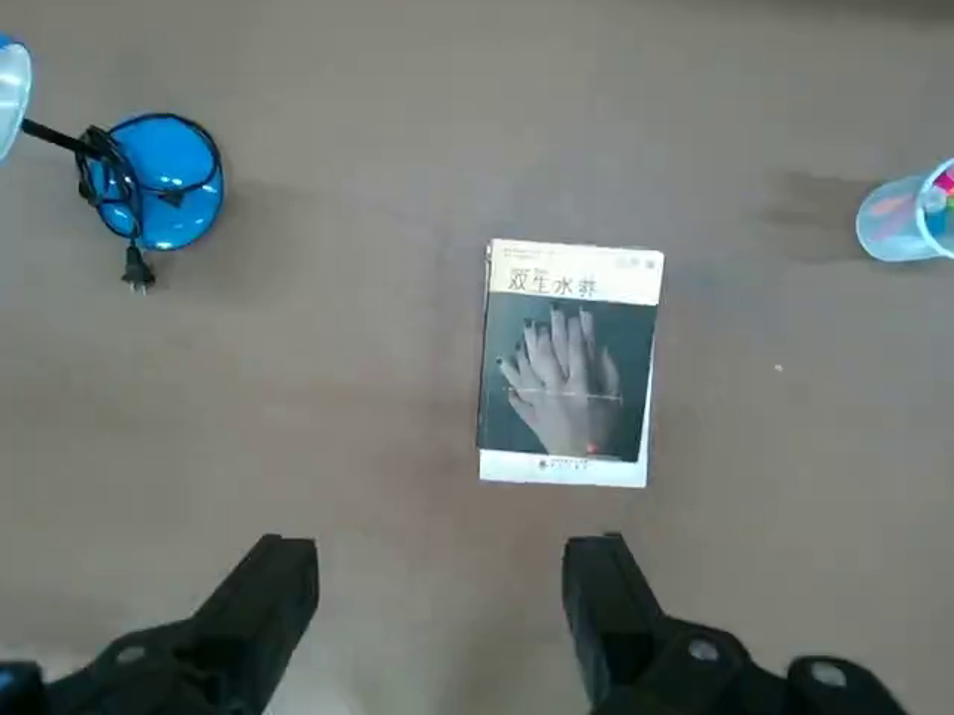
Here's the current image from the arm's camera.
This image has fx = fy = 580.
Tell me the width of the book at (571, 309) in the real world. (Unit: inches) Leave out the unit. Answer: 6.6
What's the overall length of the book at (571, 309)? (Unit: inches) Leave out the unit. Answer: 9.5
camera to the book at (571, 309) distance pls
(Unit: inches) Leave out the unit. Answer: 22.3
